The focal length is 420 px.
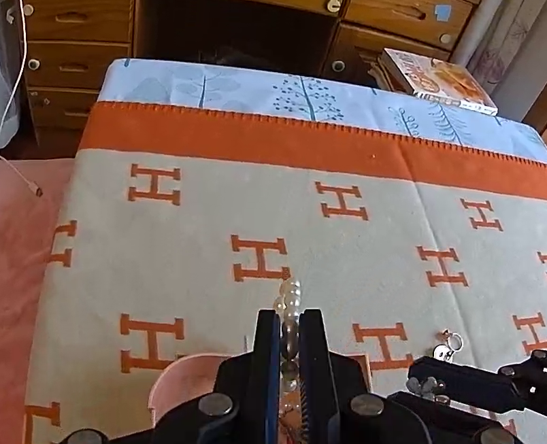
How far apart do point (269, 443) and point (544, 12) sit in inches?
45.96

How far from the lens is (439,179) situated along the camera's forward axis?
45.1cm

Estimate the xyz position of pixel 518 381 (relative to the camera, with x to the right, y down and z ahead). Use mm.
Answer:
(115, 76, 163)

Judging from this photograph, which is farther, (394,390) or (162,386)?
(394,390)

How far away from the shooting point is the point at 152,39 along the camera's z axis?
1067 millimetres

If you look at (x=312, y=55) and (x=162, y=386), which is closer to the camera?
(x=162, y=386)

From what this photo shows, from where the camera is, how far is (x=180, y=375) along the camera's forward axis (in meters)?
0.23

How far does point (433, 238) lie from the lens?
1.285 ft

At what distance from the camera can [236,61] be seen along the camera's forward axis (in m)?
1.21

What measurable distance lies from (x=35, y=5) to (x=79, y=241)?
87.4 centimetres

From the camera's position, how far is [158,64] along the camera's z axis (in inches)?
18.79

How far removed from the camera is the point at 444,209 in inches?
16.60

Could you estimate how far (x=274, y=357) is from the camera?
98mm

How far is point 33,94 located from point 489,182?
46.08 inches

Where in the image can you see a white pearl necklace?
(288, 301)

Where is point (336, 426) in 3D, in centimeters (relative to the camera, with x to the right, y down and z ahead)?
(1.3, 4.2, 7.7)

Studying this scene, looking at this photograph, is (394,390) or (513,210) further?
(513,210)

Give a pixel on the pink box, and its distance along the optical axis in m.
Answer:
(175, 383), 0.230 m

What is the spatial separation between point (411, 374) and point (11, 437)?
36.3 cm
